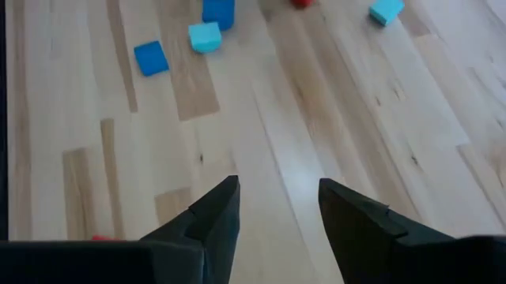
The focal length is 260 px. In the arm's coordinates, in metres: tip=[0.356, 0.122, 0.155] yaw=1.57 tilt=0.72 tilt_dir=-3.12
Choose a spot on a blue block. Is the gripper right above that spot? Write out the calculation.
Blue block: pixel (213, 14)
Where the gripper would land: (269, 217)
Error right in the image: about -0.065 m
Error up in the image: about 0.236 m
Image right, in the arm's axes = (cos(yaw), sin(yaw)) = (cos(1.57), sin(1.57)) = (0.001, 1.000)
Image up, in the arm's axes = (-sin(yaw), cos(yaw)) = (-1.000, 0.001)
Move = error right * image right + error up * image up = -0.065 * (0.001, 1.000) + 0.236 * (-1.000, 0.001) = (-0.236, -0.065) m
Goal = tip + move = (0.356, 0.122) + (-0.236, -0.065) = (0.120, 0.057) m
Distance to move = sqrt((-0.236)^2 + (-0.065)^2) = 0.245 m
Lined up (within 0.02 m)? 0.245 >= 0.02, so no
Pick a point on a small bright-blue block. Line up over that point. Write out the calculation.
Small bright-blue block: pixel (150, 56)
Where the gripper would land: (269, 217)
Error right in the image: about -0.136 m
Error up in the image: about 0.177 m
Image right, in the arm's axes = (cos(yaw), sin(yaw)) = (cos(1.57), sin(1.57)) = (0.001, 1.000)
Image up, in the arm's axes = (-sin(yaw), cos(yaw)) = (-1.000, 0.001)
Move = error right * image right + error up * image up = -0.136 * (0.001, 1.000) + 0.177 * (-1.000, 0.001) = (-0.177, -0.136) m
Goal = tip + move = (0.356, 0.122) + (-0.177, -0.136) = (0.179, -0.014) m
Distance to move = sqrt((-0.177)^2 + (-0.136)^2) = 0.223 m
Lined up before the move (within 0.02 m)? 0.223 >= 0.02, so no
